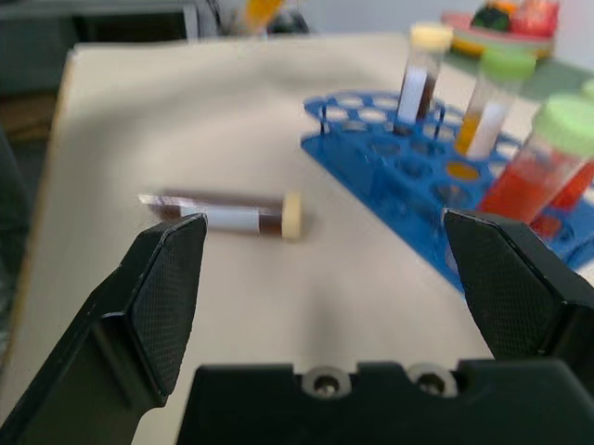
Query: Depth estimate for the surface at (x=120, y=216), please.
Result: The estimated depth of the surface at (x=120, y=216) from the camera is 28cm.
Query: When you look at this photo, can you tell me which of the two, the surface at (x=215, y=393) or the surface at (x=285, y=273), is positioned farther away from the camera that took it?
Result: As for the surface at (x=215, y=393) and the surface at (x=285, y=273), the farther away is the surface at (x=285, y=273).
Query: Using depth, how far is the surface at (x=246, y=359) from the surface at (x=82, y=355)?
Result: The surface at (x=246, y=359) and the surface at (x=82, y=355) sit about 15cm from each other.
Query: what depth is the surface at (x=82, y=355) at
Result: The estimated depth of the surface at (x=82, y=355) from the camera is 6cm.
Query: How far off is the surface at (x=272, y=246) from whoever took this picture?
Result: The surface at (x=272, y=246) is at a depth of 26cm.
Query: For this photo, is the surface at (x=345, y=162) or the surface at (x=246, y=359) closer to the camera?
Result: The nearer to the camera, of the surface at (x=345, y=162) and the surface at (x=246, y=359), is the surface at (x=246, y=359).
